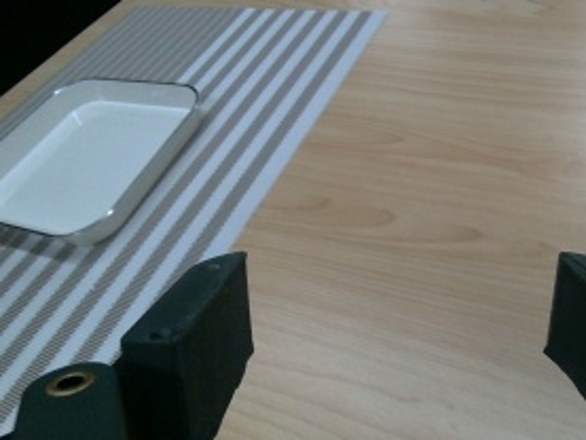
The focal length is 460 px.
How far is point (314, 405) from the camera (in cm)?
20.6
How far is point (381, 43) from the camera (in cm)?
36.9
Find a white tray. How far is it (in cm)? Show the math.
Location: (60, 182)
Endpoints: (13, 225), (171, 85)
Apparent span = √((171 - 13)² + (225 - 85)²) = 211 px
Physical span ≈ 15.1 cm
Depth = focal length × physical span / apparent span = 460 × 15.1 / 211 = 32.9 cm
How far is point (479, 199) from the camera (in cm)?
25.7
